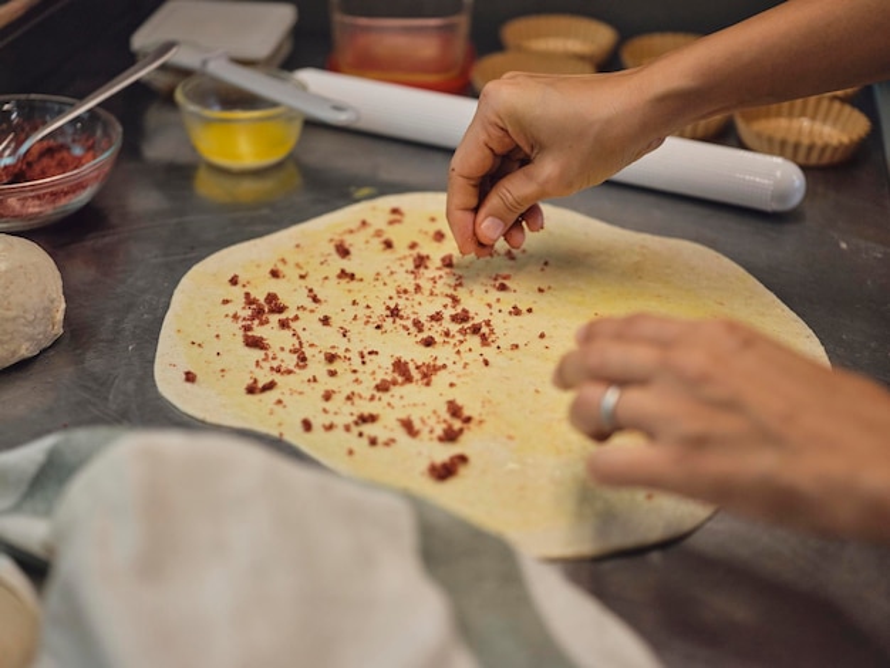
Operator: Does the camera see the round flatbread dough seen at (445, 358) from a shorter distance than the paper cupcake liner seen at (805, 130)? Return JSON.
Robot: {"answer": true}
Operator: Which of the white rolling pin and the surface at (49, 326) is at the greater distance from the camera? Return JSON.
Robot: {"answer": "white rolling pin"}
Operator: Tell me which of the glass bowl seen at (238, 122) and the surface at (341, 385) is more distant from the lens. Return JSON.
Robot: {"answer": "glass bowl seen at (238, 122)"}
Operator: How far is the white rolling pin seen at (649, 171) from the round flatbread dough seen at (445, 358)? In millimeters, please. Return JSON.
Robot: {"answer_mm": 260}
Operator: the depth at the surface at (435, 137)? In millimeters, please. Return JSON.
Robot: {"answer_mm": 1094}
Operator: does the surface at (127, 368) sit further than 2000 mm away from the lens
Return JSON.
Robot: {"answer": false}
